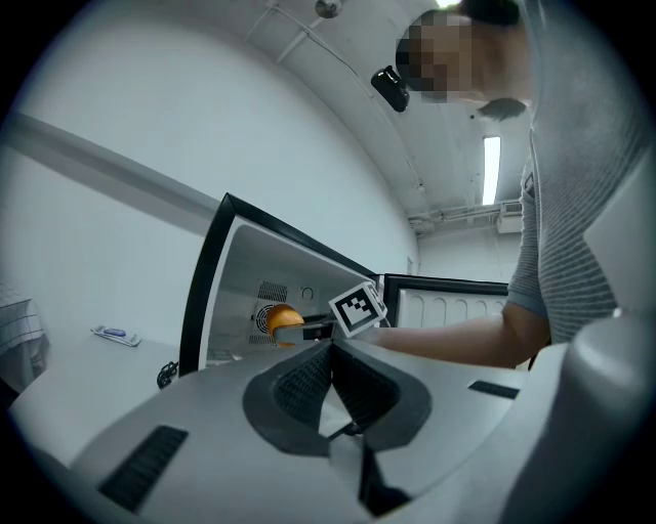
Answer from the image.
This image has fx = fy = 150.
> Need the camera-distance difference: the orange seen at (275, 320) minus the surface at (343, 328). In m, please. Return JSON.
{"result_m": 0.05}
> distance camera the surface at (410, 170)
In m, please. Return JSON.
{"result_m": 1.97}
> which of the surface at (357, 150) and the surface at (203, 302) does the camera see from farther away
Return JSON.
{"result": "surface at (357, 150)"}
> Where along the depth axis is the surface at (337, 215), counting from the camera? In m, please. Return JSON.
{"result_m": 1.33}
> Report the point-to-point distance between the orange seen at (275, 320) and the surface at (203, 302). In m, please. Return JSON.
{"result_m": 0.15}
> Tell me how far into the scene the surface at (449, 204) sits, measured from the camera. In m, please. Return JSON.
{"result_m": 2.48}
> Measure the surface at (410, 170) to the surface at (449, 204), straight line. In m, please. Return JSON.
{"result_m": 1.28}
